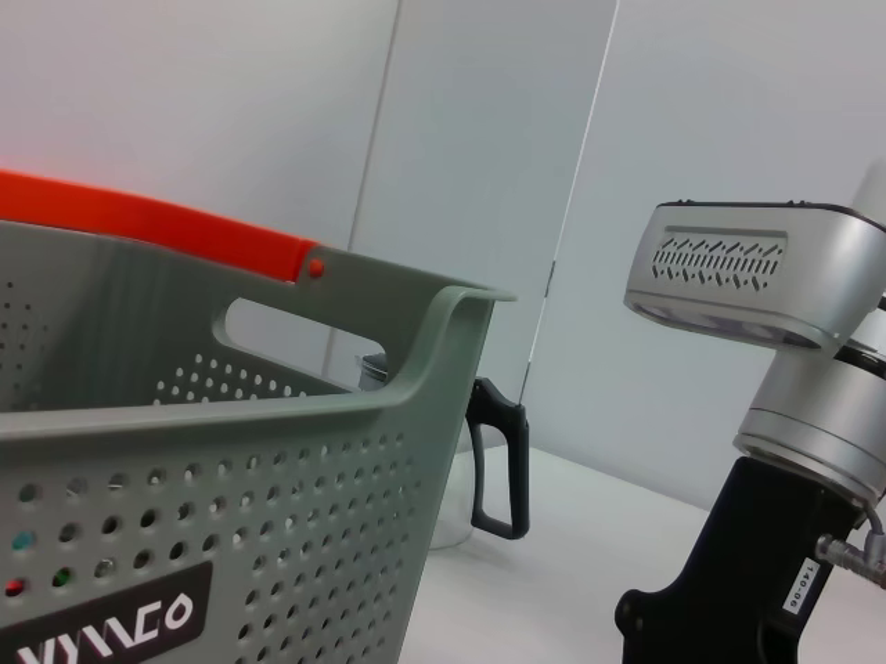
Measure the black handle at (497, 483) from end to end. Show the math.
True size: about 10.1 cm
Edges: (497, 390), (497, 536)
Size in the image = 536 - 390 = 146 px
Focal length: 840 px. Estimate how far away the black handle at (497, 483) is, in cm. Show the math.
Distance from the camera = focal length * true size / size in the image = 840 * 10.1 / 146 = 58.1 cm
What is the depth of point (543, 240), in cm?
90.8
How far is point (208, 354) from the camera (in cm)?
44.0
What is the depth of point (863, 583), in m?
0.737
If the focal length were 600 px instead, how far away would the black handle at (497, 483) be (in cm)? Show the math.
Distance from the camera = focal length * true size / size in the image = 600 * 10.1 / 146 = 41.5 cm
